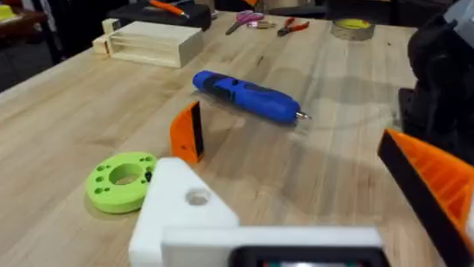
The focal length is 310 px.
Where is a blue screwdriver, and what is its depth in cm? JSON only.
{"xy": [262, 101], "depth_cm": 47.9}
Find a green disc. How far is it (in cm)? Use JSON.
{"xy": [119, 179], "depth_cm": 39.0}
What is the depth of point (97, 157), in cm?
43.0
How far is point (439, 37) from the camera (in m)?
0.364
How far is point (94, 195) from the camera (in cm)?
34.6
